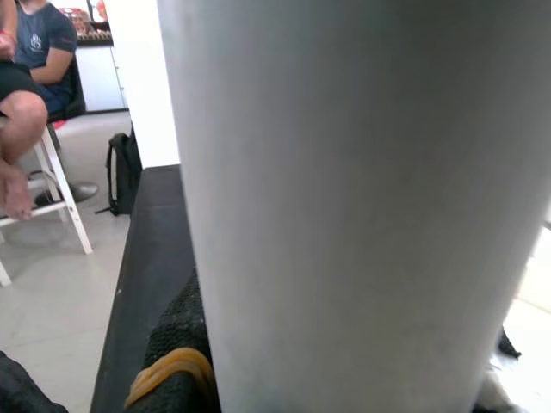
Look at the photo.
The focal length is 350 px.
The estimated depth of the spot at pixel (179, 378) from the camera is 60 millimeters.
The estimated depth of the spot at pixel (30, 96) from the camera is 1087 millimeters.
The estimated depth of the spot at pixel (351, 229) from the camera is 47 millimeters.
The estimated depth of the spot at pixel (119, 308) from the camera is 366 millimeters.
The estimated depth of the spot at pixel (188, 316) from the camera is 68 millimeters.
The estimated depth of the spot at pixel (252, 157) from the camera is 49 millimeters.
